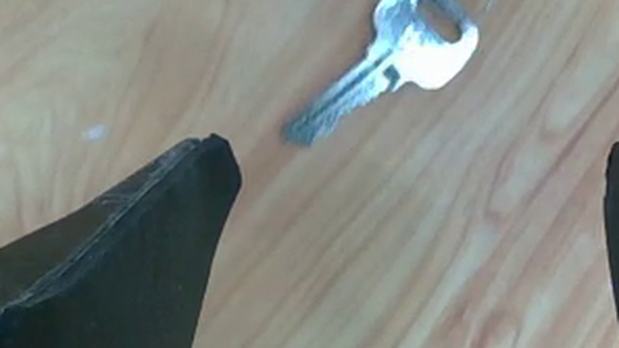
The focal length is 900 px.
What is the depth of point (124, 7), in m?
0.206
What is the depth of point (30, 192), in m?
0.197
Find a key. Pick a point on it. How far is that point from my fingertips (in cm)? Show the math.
Where the fingertips would meet: at (407, 162), depth ≈ 14.9 cm
Key: at (415, 57), depth ≈ 21.8 cm
Forward = object depth - fingertip depth = 21.8 - 14.9 = 6.9 cm
Right of the fingertips ≈ 0.1 cm
Down from the fingertips ≈ -1.7 cm
Distance = √(forward² + right² + down²) = √(6.9² + 0.1² + (-1.7)²) = 7.1 cm
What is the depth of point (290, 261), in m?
0.207
